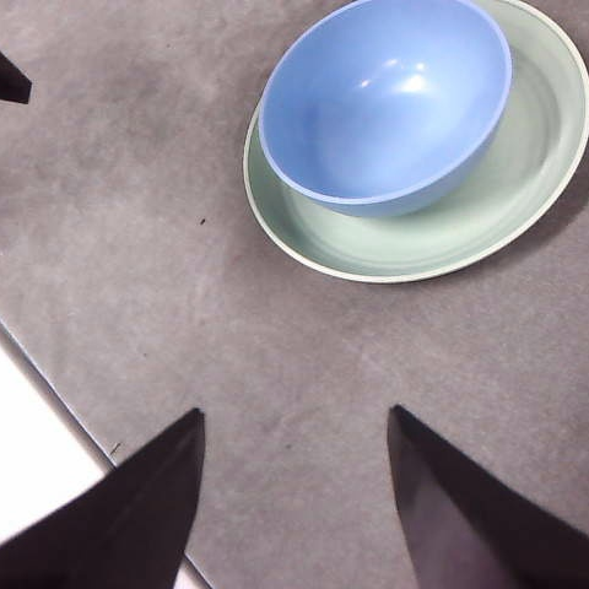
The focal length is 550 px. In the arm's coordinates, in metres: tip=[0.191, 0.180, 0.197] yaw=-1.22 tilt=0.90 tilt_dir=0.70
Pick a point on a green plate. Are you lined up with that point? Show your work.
Green plate: at (530, 162)
Going straight down, the gripper lands at: (435, 503)
Error right in the image: about 0.072 m
Error up in the image: about 0.173 m
Image right, in the arm's axes = (cos(yaw), sin(yaw)) = (cos(-1.22), sin(-1.22)) = (0.344, -0.939)
Image up, in the arm's axes = (-sin(yaw), cos(yaw)) = (0.939, 0.344)
Move = error right * image right + error up * image up = 0.072 * (0.344, -0.939) + 0.173 * (0.939, 0.344) = (0.187, -0.008) m
Target = tip + move = (0.191, 0.180) + (0.187, -0.008) = (0.378, 0.172) m
Distance to move = sqrt(0.187^2 + (-0.008)^2) = 0.187 m
Lined up (within 0.02 m)? 0.187 >= 0.02, so no
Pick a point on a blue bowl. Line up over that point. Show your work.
Blue bowl: at (383, 103)
Going straight down, the gripper lands at: (435, 503)
Error right in the image: about -0.003 m
Error up in the image: about 0.235 m
Image right, in the arm's axes = (cos(yaw), sin(yaw)) = (cos(-1.22), sin(-1.22)) = (0.344, -0.939)
Image up, in the arm's axes = (-sin(yaw), cos(yaw)) = (0.939, 0.344)
Move = error right * image right + error up * image up = -0.003 * (0.344, -0.939) + 0.235 * (0.939, 0.344) = (0.220, 0.084) m
Target = tip + move = (0.191, 0.180) + (0.220, 0.084) = (0.411, 0.264) m
Distance to move = sqrt(0.220^2 + 0.084^2) = 0.235 m
Lined up before moving (within 0.02 m)? 0.235 >= 0.02, so no
